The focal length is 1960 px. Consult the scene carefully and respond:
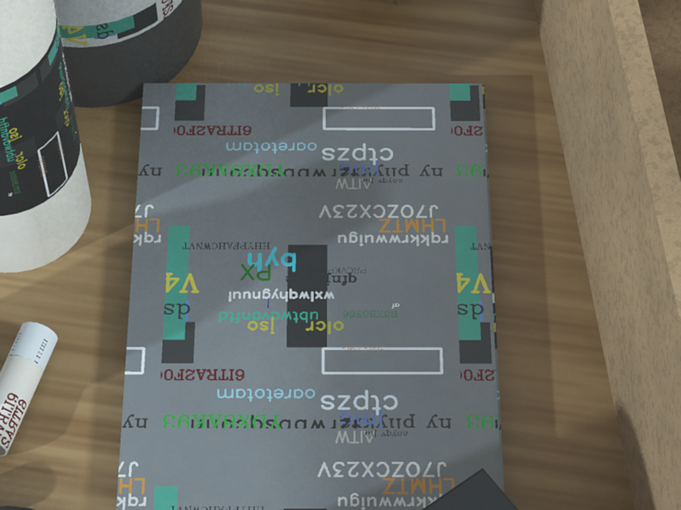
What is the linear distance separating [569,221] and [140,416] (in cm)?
18.7

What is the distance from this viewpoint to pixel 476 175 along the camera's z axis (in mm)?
766

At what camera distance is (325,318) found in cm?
73.2

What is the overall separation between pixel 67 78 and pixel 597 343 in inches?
8.70

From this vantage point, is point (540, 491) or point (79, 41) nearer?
point (540, 491)

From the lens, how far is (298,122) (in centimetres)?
77.9

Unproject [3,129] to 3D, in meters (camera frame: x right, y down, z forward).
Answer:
(-0.117, -0.043, 0.677)

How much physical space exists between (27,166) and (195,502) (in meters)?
0.134

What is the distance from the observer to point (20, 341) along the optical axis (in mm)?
723

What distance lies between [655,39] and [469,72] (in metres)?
0.079

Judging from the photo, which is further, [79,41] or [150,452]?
[79,41]

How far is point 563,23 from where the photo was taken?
29.93 inches

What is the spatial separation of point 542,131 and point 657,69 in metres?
0.057

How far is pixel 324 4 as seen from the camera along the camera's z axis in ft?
2.705

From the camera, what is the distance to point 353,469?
699 millimetres

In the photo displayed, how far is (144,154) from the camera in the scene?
0.771 m

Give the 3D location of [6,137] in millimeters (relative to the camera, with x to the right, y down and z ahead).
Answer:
(-116, -41, 681)

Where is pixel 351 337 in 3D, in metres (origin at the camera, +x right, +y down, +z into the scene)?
(0.004, 0.031, 0.728)

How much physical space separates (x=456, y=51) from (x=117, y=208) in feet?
0.514

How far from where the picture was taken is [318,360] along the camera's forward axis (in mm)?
723
